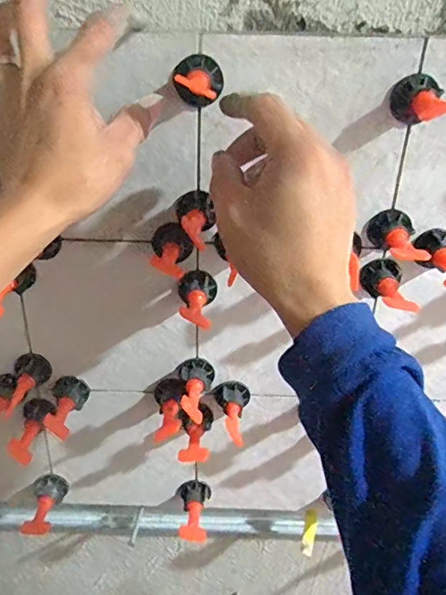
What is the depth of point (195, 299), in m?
0.377
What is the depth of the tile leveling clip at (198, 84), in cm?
32.7
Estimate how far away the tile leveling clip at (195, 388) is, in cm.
43.0
